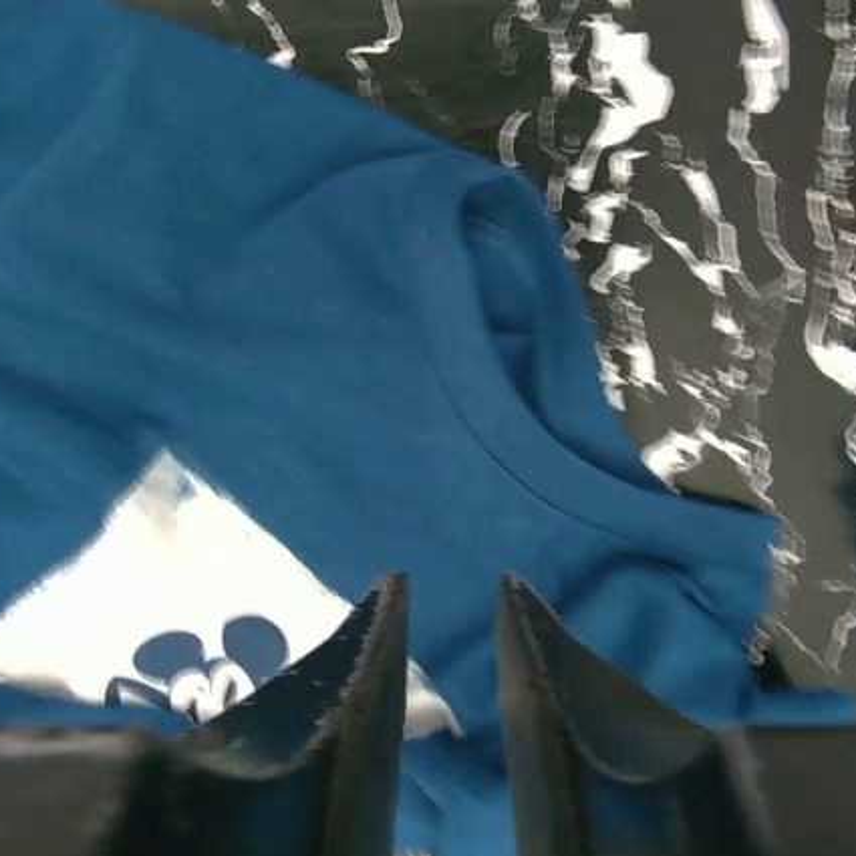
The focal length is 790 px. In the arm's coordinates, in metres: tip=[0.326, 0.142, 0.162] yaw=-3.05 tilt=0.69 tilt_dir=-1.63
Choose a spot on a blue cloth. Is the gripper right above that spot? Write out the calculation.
Blue cloth: at (109, 242)
Spot straight below the gripper: (406, 474)
Gap right in the picture ≈ -0.094 m
Gap up in the picture ≈ 0.079 m
Picture right, in the arm's axes = (cos(yaw), sin(yaw)) = (cos(-3.05), sin(-3.05)) = (-0.996, -0.091)
Picture up, in the arm's axes = (-sin(yaw), cos(yaw)) = (0.091, -0.996)
Move = gap right * picture right + gap up * picture up = -0.094 * (-0.996, -0.091) + 0.079 * (0.091, -0.996) = (0.101, -0.070) m
Target = tip + move = (0.326, 0.142) + (0.101, -0.070) = (0.427, 0.072) m
Distance to move = sqrt(0.101^2 + (-0.070)^2) = 0.123 m
Lined up (within 0.02 m)? 0.123 >= 0.02, so no
